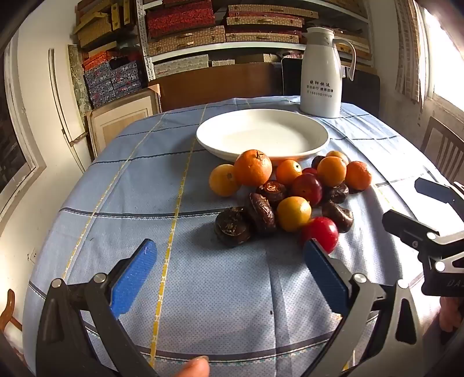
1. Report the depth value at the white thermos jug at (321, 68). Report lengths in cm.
37.4 cm
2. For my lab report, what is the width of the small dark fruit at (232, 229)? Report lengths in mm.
34 mm
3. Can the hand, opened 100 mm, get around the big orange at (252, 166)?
yes
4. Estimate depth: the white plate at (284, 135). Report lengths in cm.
35.0 cm
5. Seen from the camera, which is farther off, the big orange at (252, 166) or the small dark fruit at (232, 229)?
the big orange
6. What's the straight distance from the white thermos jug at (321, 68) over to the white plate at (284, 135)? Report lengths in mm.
281 mm
